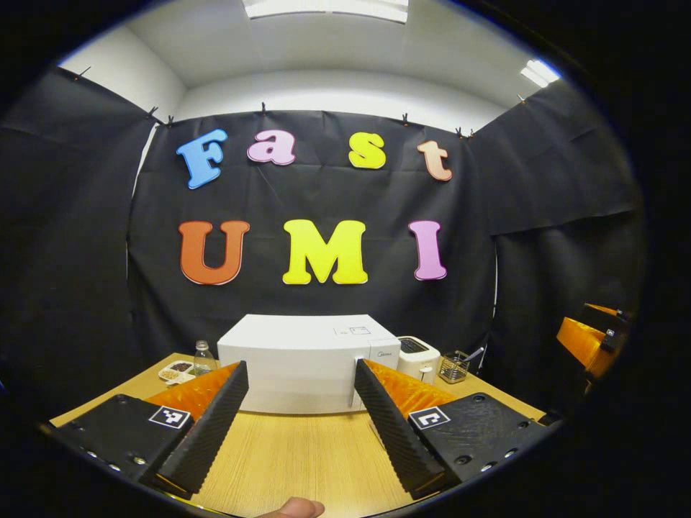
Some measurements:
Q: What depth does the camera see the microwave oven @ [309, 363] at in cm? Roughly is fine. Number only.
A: 42
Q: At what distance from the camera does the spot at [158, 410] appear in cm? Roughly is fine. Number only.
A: 5
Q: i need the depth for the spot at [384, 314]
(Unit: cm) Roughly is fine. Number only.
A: 92
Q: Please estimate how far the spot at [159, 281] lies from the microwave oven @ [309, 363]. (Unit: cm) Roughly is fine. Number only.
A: 75
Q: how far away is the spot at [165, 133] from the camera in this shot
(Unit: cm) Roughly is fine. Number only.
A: 74
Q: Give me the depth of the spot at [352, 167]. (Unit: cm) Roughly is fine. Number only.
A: 99
